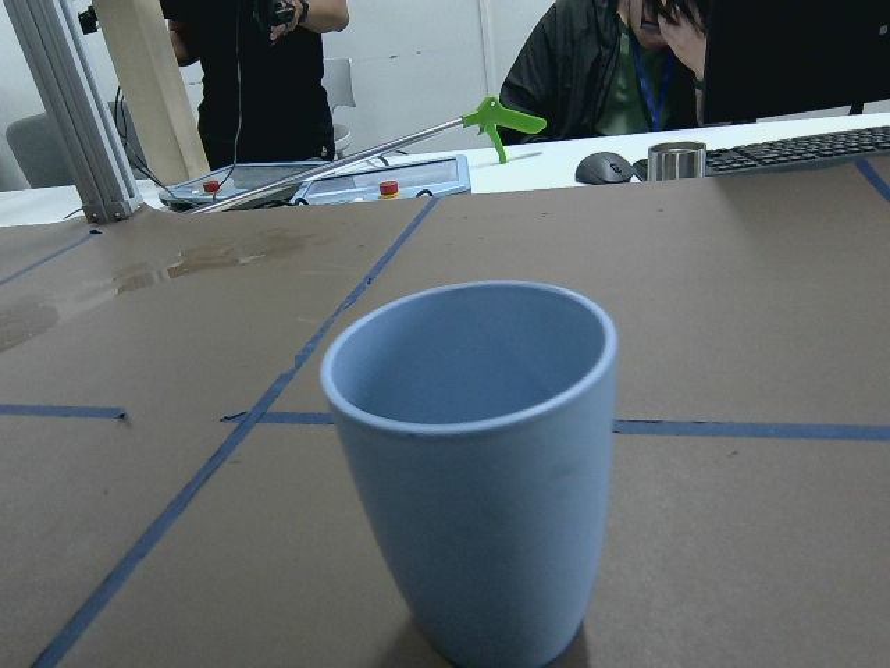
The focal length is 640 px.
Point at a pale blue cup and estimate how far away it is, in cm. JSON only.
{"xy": [470, 390], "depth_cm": 21.2}
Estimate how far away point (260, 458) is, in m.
0.318
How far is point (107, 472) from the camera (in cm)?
32.5
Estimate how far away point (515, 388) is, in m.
0.208
